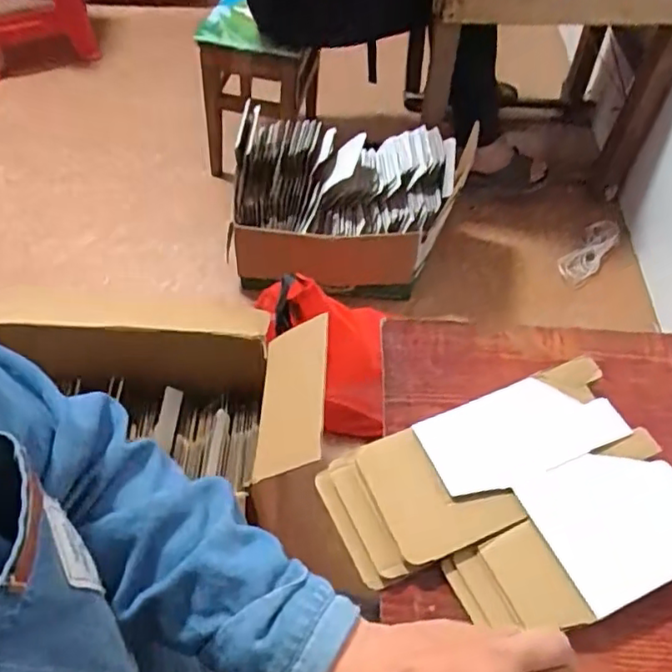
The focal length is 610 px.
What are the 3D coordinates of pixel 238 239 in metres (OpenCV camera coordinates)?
(-0.206, -0.205, 1.296)

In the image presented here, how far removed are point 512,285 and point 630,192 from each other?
373mm

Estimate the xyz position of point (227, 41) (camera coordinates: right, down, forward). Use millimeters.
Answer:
(-234, -633, 1310)

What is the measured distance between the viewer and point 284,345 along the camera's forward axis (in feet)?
2.753

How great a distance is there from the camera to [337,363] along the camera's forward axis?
3.488 ft

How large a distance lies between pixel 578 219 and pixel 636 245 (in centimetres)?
14.7

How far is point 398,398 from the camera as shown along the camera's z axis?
1.980ft

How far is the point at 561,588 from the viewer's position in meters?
0.482

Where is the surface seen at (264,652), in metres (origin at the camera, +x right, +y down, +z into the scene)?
(-0.038, 0.167, 0.322)

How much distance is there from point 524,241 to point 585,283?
7.12 inches

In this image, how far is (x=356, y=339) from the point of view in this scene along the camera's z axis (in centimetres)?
106.2

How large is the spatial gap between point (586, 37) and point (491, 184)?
60.6 centimetres

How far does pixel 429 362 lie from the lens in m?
0.635

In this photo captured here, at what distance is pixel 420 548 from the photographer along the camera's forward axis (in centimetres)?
49.6

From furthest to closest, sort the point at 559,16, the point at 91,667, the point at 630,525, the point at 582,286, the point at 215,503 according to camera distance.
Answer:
the point at 582,286, the point at 559,16, the point at 630,525, the point at 215,503, the point at 91,667

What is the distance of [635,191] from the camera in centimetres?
150.3

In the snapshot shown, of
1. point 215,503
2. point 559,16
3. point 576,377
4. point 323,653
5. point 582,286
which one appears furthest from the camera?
point 582,286

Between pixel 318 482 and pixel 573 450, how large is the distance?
228 mm

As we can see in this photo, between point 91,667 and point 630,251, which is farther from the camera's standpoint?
point 630,251

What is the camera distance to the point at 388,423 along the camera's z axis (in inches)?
22.89

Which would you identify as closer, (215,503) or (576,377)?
(215,503)

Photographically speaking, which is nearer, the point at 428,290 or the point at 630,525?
the point at 630,525

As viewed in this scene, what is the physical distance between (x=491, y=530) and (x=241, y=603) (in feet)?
0.822
